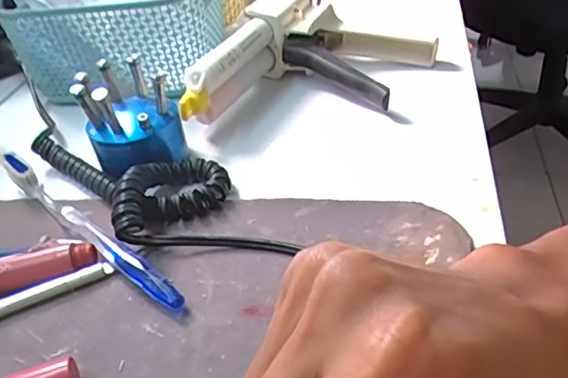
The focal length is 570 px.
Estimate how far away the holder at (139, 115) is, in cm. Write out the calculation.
Edges: (103, 58), (143, 163)
Physical span parallel to the image plane ≈ 7.3 cm
Apparent span = sqrt((143 - 103)^2 + (163 - 58)^2) = 112 px
Distance = focal length * physical span / apparent span = 570 * 7.3 / 112 = 37.2 cm
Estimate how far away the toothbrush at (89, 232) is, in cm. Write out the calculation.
Edges: (2, 158), (183, 308)
Physical span parallel to the image plane ≈ 13.3 cm
Apparent span = sqrt((183 - 2)^2 + (308 - 158)^2) = 235 px
Distance = focal length * physical span / apparent span = 570 * 13.3 / 235 = 32.3 cm
